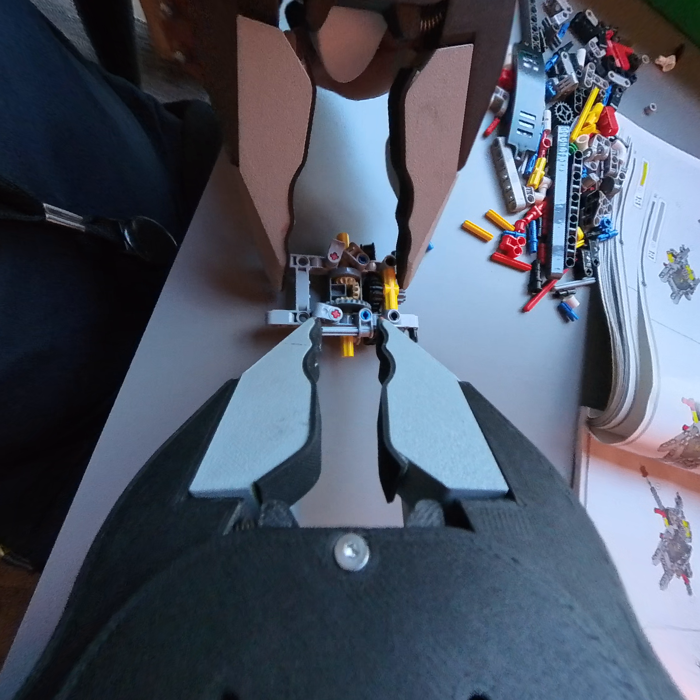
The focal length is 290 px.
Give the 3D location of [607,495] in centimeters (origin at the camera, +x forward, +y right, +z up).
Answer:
(20.7, 18.1, -10.3)

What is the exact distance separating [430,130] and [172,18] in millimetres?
1049

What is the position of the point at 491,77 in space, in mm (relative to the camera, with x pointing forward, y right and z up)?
(108, 52, 100)

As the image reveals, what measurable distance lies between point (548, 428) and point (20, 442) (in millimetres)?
340

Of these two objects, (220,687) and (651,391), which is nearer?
(220,687)

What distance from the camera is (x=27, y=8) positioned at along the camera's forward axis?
0.142 metres

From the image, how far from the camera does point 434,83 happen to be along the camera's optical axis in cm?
10.6

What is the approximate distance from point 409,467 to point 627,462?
244 millimetres

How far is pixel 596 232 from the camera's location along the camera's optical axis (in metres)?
0.229

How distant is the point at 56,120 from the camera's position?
0.144m

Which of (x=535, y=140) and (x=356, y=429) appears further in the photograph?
(x=535, y=140)

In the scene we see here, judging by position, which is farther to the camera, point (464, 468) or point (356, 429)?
point (356, 429)

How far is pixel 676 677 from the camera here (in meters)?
0.205

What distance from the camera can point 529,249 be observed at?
0.713ft

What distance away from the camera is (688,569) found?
0.709 feet

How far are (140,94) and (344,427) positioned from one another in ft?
1.089

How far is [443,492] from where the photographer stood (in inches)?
2.50
